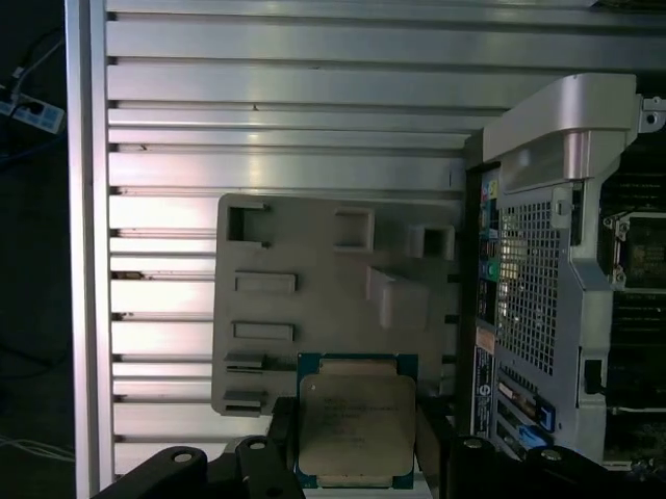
the grey plastic fixture tray at (x=313, y=239) vs the cpu at (x=356, y=426) nearer:
the cpu
distance from camera to the spot at (x=130, y=99):
37.9 cm
range to the spot at (x=493, y=241):
34.9 cm
true distance the case wall at (x=531, y=261) to the grey plastic fixture tray at (x=313, y=239):
18.4 cm
